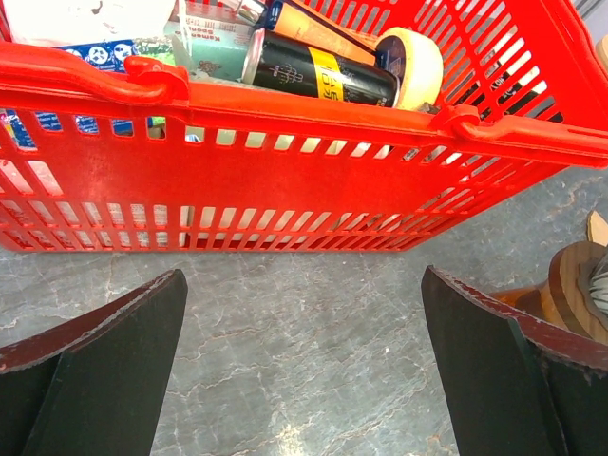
How much more distant from the viewpoint is the spot at pixel (x=505, y=32) than the spot at pixel (x=123, y=319)? ~0.250 m
The spot at pixel (x=352, y=332) or the spot at pixel (x=538, y=300), which one's closer? the spot at pixel (x=538, y=300)
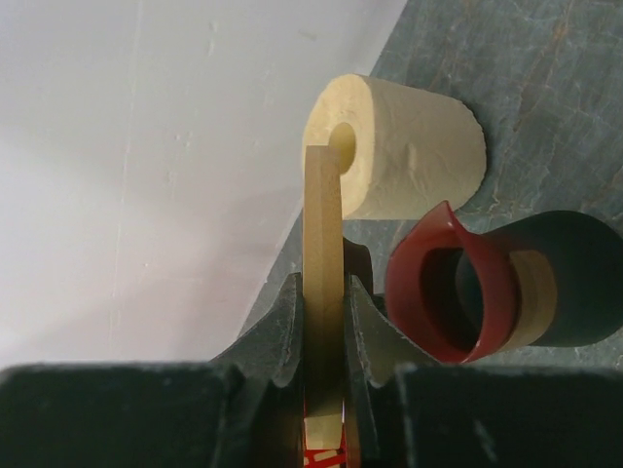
How much more distant from the viewpoint is the spot at pixel (x=271, y=71) than the spot at pixel (x=572, y=200)? ~0.164 m
The spot at pixel (x=613, y=147) or the spot at pixel (x=263, y=326), which one's closer? the spot at pixel (x=263, y=326)
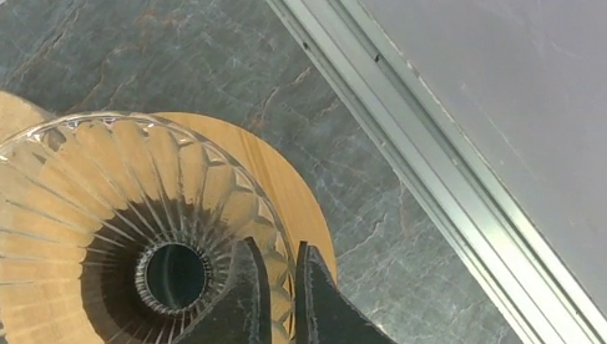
How much more distant from the viewpoint is the spot at pixel (x=496, y=25) than the spot at pixel (x=138, y=223)? ~0.087 m
The spot at pixel (x=449, y=106) or the spot at pixel (x=33, y=252), which one's closer? the spot at pixel (x=33, y=252)
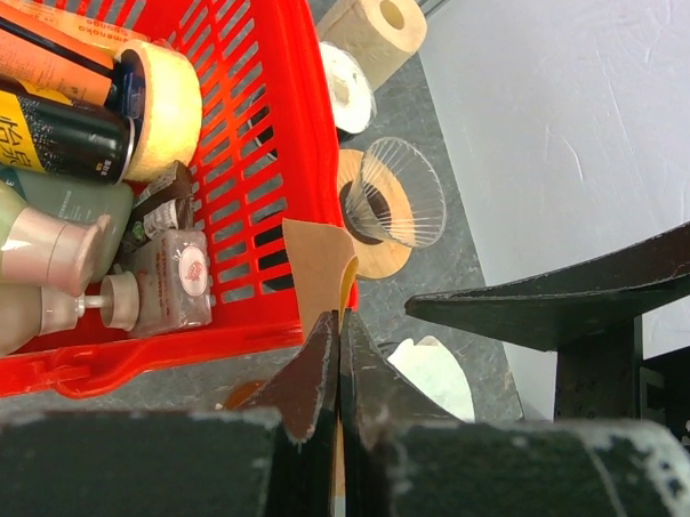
How much more distant from the viewpoint is the spot at pixel (x=593, y=42) than the spot at pixel (x=14, y=83)? ~0.353 m
The spot at pixel (x=571, y=86) or the spot at pixel (x=309, y=32), which one's closer? the spot at pixel (x=309, y=32)
